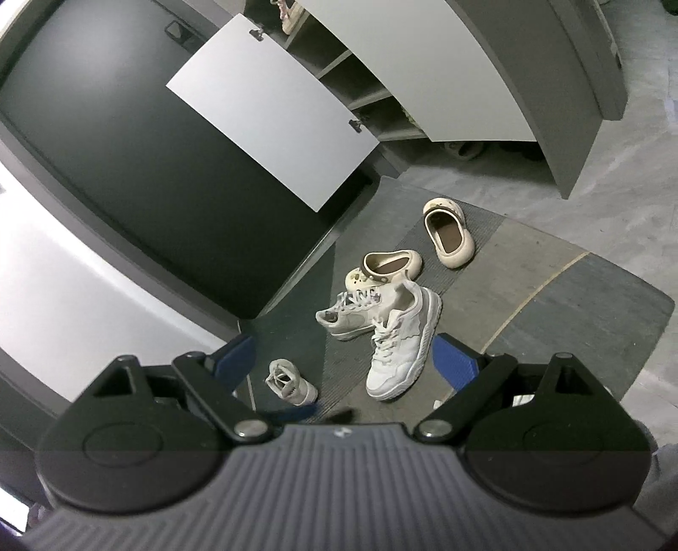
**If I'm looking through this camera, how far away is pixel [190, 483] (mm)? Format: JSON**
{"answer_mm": 38}

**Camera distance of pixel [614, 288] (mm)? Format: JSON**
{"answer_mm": 414}

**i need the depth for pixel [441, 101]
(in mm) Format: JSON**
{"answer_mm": 661}

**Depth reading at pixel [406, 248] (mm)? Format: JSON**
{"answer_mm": 951}

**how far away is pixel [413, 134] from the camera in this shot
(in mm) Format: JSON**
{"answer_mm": 954}

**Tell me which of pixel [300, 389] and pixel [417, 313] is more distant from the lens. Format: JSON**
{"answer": "pixel [300, 389]"}

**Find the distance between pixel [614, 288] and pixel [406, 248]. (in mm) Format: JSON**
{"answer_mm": 622}

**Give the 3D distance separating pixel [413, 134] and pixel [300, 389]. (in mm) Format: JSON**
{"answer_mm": 857}

